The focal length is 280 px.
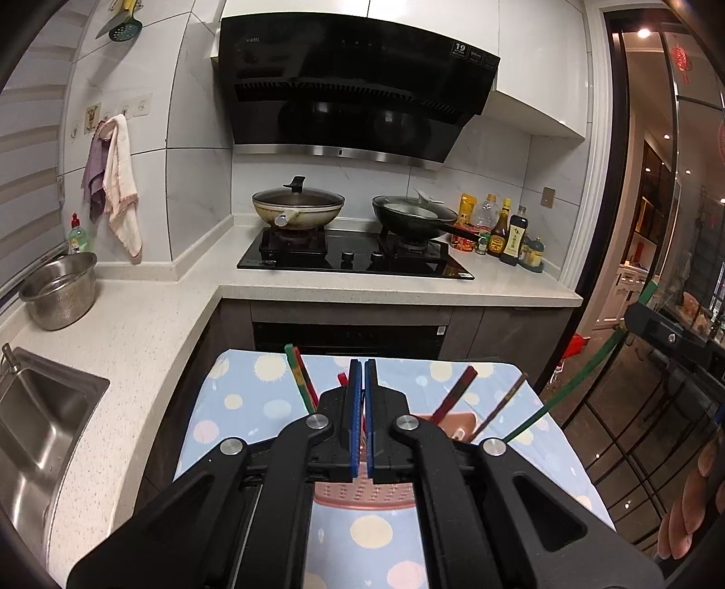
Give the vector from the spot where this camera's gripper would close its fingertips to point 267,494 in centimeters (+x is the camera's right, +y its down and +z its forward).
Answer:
(-2.1, 1.0, -8.2)

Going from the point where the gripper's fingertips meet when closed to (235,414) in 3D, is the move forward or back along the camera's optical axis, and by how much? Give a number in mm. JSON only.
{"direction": "forward", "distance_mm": 261}

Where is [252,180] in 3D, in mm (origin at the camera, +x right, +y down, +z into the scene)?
(-480, -492, 1072)

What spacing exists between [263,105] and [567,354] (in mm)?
1862

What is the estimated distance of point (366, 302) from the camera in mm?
746

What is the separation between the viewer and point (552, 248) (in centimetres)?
106.8

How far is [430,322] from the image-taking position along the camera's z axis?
82.5cm

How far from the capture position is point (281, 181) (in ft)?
3.598

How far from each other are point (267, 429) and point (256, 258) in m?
0.557

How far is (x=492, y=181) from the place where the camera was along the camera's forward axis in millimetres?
1222

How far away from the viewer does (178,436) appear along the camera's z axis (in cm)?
36.6

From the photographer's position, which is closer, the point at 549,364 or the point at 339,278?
the point at 339,278

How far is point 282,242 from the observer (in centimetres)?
90.7

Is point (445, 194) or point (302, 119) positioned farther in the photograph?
point (445, 194)

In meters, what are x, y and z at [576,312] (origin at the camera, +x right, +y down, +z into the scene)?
(0.924, 0.080, 0.952)

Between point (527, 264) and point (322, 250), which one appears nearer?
point (322, 250)

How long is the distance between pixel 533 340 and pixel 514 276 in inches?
10.74

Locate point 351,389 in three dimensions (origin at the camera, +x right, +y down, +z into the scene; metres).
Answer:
(-0.004, 0.035, 0.097)

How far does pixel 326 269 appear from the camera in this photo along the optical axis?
2.605ft

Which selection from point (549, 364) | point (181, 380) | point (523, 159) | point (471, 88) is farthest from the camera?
point (523, 159)

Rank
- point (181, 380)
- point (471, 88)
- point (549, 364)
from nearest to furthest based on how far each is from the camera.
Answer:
point (181, 380)
point (471, 88)
point (549, 364)

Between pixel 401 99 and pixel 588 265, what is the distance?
987mm

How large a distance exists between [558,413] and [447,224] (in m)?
1.429

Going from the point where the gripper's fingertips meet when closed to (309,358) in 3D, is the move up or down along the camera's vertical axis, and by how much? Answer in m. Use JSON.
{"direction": "down", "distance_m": 0.088}

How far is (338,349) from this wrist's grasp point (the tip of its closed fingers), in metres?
0.710

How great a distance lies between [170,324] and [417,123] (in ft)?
3.410

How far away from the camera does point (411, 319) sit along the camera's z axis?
2.646ft
